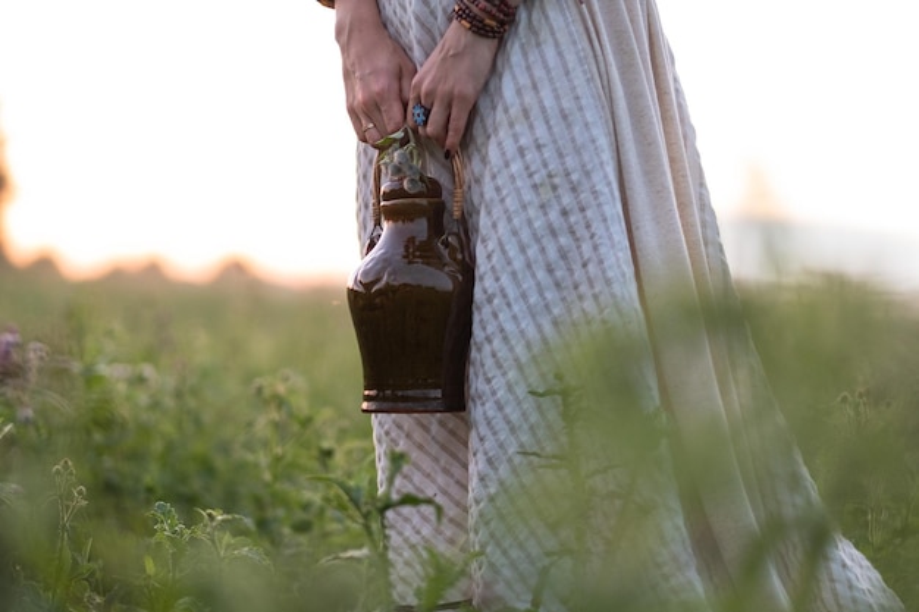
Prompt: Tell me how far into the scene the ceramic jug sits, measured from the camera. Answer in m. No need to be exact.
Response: around 1.9 m

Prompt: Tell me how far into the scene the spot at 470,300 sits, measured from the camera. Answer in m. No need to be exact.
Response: around 1.9 m

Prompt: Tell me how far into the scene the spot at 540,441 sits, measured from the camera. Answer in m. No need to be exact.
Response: around 1.8 m

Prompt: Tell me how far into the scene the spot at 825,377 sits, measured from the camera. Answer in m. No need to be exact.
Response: around 0.9 m

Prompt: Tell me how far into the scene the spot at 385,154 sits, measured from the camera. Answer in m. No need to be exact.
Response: around 1.9 m

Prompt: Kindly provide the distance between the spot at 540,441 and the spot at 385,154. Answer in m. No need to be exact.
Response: around 0.3 m

